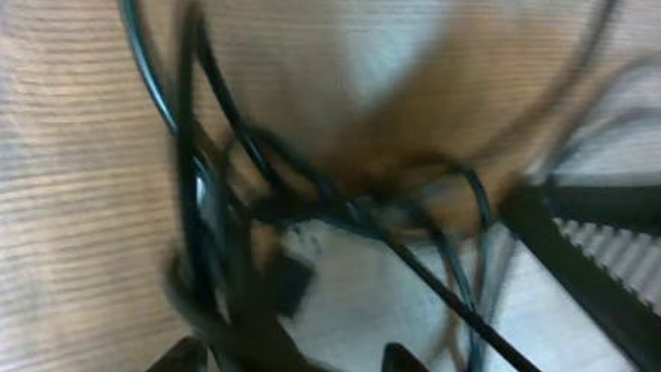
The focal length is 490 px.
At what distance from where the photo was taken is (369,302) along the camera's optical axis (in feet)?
0.550

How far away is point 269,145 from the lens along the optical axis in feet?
0.438

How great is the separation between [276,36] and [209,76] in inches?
0.82

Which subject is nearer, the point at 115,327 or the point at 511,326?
the point at 115,327

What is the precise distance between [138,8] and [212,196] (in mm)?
50

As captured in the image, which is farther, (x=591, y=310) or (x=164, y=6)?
(x=591, y=310)

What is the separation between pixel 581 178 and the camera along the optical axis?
0.686 feet

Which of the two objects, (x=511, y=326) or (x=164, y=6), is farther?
(x=511, y=326)

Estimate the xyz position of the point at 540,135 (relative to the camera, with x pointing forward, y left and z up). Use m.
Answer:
(0.189, -0.079, 0.019)

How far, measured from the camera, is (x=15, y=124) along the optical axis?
0.102 m

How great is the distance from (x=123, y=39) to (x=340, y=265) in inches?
3.61

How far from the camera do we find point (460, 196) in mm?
176

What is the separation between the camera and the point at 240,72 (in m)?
0.124

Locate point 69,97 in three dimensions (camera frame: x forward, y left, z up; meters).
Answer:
(0.106, 0.059, 0.020)

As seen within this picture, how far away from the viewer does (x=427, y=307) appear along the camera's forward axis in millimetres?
183

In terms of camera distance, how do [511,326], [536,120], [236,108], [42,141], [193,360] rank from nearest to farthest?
[193,360]
[42,141]
[236,108]
[536,120]
[511,326]

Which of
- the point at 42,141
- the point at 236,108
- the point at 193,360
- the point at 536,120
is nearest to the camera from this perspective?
the point at 193,360

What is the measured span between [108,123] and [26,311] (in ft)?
0.165

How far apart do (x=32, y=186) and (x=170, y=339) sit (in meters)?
0.057

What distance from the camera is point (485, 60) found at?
16.5 cm

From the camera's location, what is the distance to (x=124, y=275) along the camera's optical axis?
0.122 m

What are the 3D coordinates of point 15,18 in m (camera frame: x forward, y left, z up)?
(0.097, 0.066, 0.035)

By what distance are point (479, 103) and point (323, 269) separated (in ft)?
0.254
